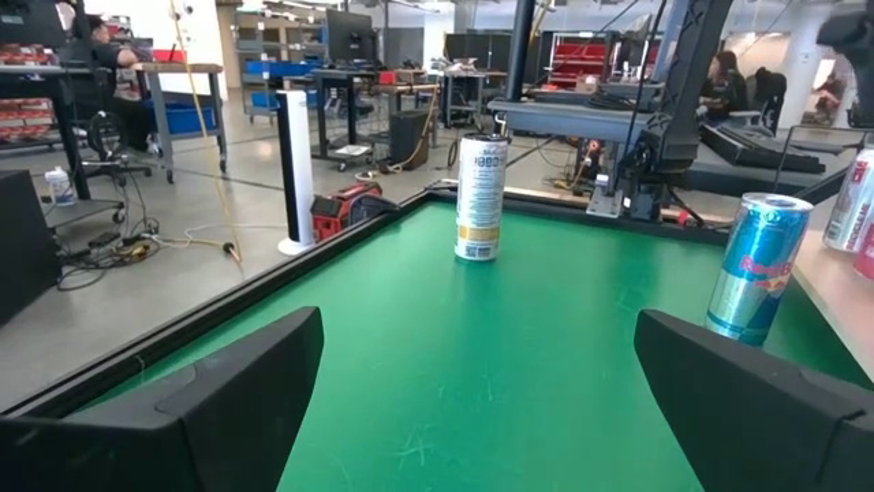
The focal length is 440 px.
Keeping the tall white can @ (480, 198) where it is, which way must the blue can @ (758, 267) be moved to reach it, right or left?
Left
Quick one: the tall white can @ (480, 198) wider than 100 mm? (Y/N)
N
